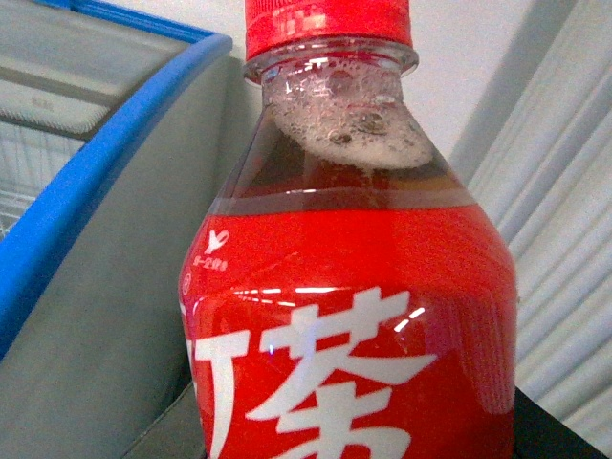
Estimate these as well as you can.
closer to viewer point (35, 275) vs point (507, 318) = point (507, 318)
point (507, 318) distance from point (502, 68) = 0.64 metres
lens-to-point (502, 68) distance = 0.58 metres
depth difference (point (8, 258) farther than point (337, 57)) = 0.15 metres
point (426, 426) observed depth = 0.06 metres
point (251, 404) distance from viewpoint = 0.06 metres
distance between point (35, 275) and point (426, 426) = 0.23 metres
